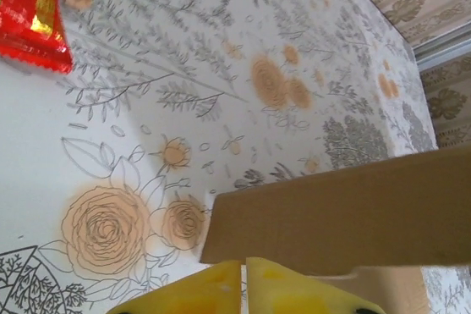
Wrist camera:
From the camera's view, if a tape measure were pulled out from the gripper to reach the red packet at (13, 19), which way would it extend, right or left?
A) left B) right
A
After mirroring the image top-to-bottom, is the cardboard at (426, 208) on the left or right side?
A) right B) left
A
